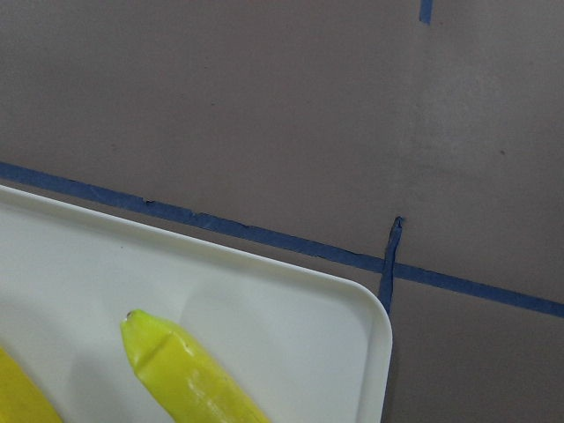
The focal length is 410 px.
How far does the camera sit from the spot at (316, 373)?
(1) 48 cm
(2) 25 cm
(2) 25 cm

Looking at this photo, what's the depth of the spot at (555, 335)?
(1) 98 cm
(2) 53 cm
(3) 29 cm
(4) 182 cm
(3) 29 cm

How much distance lies between the spot at (555, 335) and the spot at (336, 360), point to point?
(1) 8 cm
(2) 16 cm
(3) 33 cm
(4) 4 cm
(2) 16 cm

